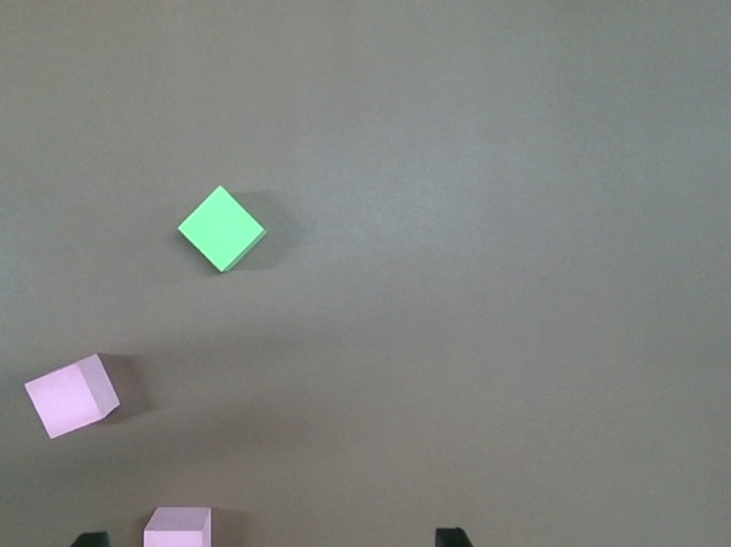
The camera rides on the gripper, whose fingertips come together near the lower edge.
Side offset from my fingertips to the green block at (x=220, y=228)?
Looks like 76 millimeters left.
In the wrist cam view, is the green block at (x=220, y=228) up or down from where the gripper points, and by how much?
Around 122 millimeters up, I think.
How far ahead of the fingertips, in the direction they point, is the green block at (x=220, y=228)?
It's 399 millimeters.
